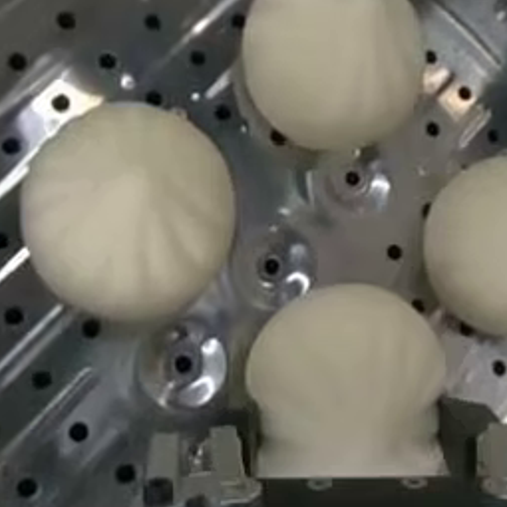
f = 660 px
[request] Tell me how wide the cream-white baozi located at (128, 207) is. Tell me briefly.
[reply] Roughly 70 mm.
